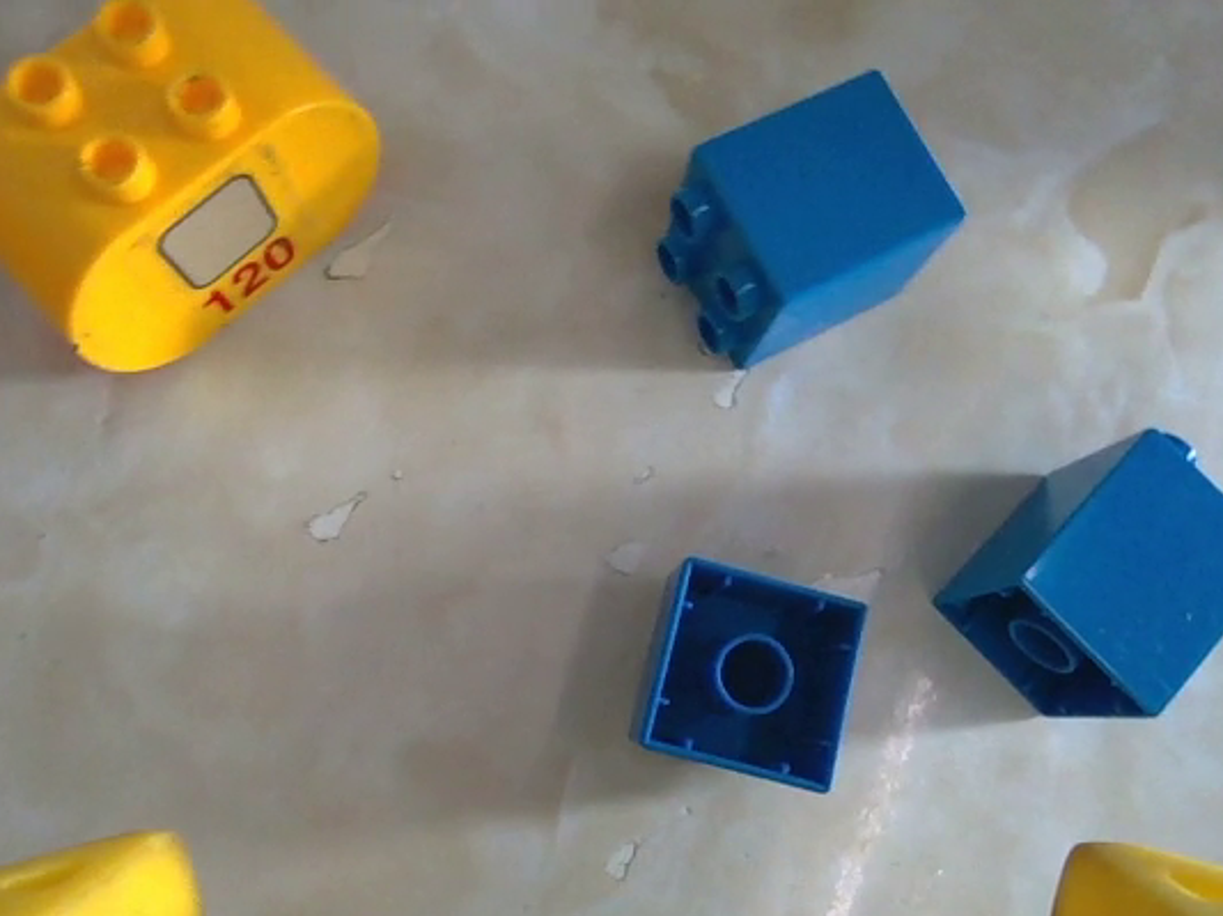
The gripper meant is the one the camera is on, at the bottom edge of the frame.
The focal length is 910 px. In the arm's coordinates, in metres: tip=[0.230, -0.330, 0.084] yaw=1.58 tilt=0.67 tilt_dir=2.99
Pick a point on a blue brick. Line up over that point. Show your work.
Blue brick: pixel (1125, 565)
Where the gripper would land: (577, 827)
Gap right in the picture ≈ 0.086 m
Gap up in the picture ≈ 0.043 m
Picture right, in the arm's axes = (cos(yaw), sin(yaw)) = (cos(1.58), sin(1.58)) = (-0.009, 1.000)
Picture up, in the arm's axes = (-sin(yaw), cos(yaw)) = (-1.000, -0.009)
Move = gap right · picture right + gap up · picture up = 0.086 · (-0.009, 1.000) + 0.043 · (-1.000, -0.009) = (-0.044, 0.086) m
New position = tip + move = (0.230, -0.330) + (-0.044, 0.086) = (0.186, -0.244) m
Length of the move = √((-0.044)² + 0.086²) = 0.097 m
Lined up before moving (within 0.02 m)? 0.097 ≥ 0.02, so no
